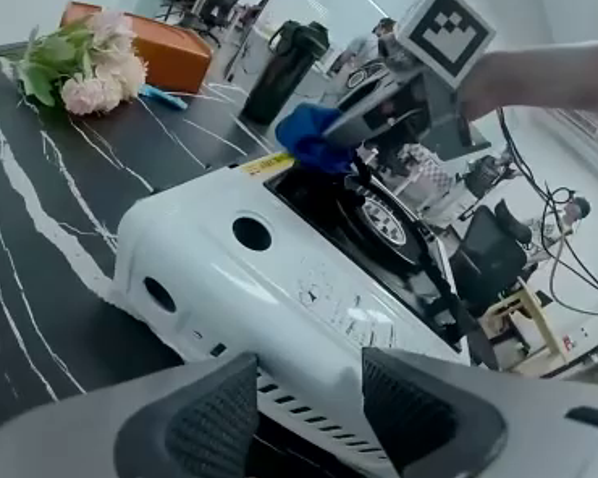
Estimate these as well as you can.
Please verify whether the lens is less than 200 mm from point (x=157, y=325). yes
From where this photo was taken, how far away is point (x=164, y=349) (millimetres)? The camera is 138 mm from point (x=164, y=349).
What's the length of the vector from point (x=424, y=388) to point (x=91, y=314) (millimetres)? About 178 mm.
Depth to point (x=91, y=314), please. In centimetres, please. It's roughly 12.3 cm from the lens.
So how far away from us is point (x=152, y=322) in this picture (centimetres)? Maybe 12.5 cm.
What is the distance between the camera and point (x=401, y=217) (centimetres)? Maybe 30.2 cm.
